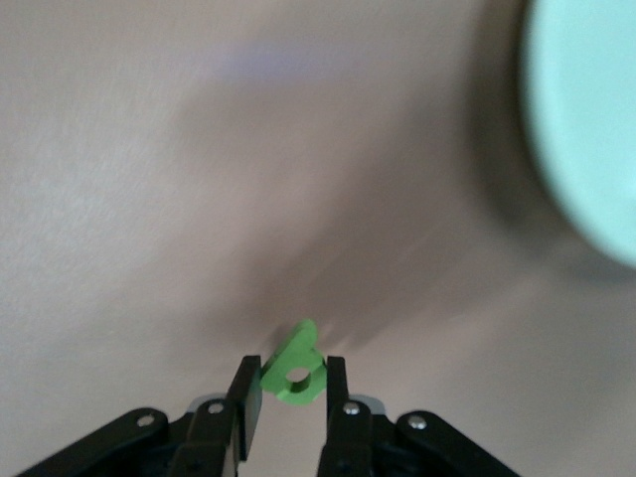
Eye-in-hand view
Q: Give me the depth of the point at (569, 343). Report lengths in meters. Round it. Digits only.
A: 0.21
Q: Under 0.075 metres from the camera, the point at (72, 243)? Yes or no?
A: No.
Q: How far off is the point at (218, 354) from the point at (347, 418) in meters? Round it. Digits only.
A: 0.09
